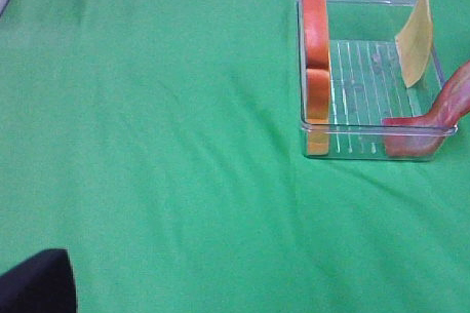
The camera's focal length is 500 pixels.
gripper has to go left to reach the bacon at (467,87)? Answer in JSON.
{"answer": false}

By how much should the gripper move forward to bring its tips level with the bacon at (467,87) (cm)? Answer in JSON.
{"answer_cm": 30.3}

